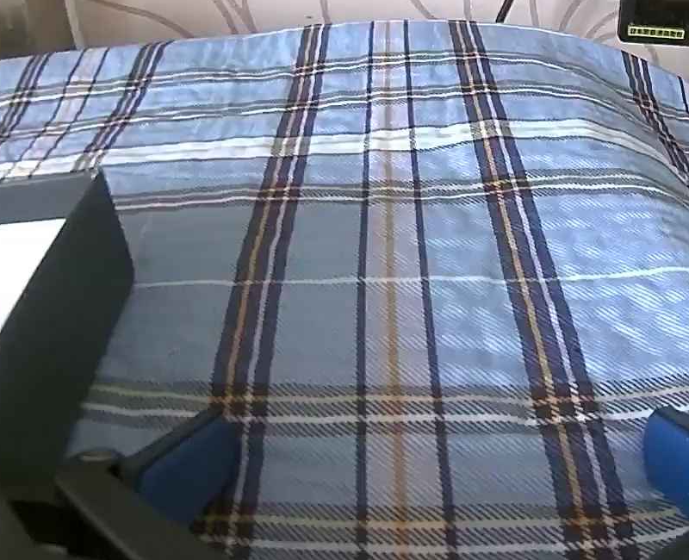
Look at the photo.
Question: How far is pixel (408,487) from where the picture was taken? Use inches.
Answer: Pixel (408,487) sits about 5.7 inches away.

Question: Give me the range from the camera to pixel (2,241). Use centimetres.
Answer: 20.7 centimetres.

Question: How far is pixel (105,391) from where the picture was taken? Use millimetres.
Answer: Around 178 millimetres.

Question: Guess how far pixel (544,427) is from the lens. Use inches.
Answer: Its depth is about 6.0 inches.

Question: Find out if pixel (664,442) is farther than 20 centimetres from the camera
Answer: no

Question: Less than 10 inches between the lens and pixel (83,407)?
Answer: yes

